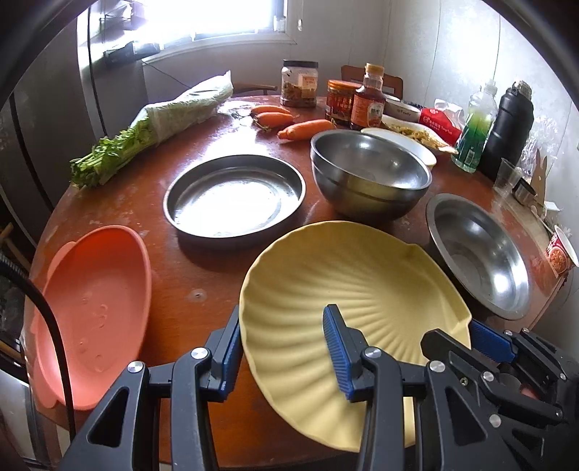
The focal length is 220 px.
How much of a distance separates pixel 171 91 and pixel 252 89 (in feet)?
1.64

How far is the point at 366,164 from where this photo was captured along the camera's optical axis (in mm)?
213

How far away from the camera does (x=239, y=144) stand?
32.2cm

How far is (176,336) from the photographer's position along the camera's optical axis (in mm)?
132

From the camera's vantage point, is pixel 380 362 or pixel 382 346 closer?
pixel 380 362

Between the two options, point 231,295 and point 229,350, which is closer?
point 229,350

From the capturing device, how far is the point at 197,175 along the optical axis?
9.12 inches

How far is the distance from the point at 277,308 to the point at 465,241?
0.744ft

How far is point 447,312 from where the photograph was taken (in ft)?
0.40

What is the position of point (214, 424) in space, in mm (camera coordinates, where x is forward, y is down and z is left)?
(98, 101, 43)

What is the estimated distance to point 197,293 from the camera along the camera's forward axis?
0.507 feet

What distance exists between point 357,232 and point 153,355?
171 mm

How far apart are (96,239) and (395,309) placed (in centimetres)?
25.9

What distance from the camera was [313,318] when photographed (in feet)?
0.42

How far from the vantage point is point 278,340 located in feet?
0.36

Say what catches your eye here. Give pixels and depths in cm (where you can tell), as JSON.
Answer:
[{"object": "yellow shell plate", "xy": [355, 290], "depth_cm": 14.8}, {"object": "flat steel pan", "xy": [235, 196], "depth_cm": 22.9}, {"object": "orange dish", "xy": [94, 312]}]

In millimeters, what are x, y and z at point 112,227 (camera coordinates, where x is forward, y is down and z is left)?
(153, -23, 158)

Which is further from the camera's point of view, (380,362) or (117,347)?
(117,347)
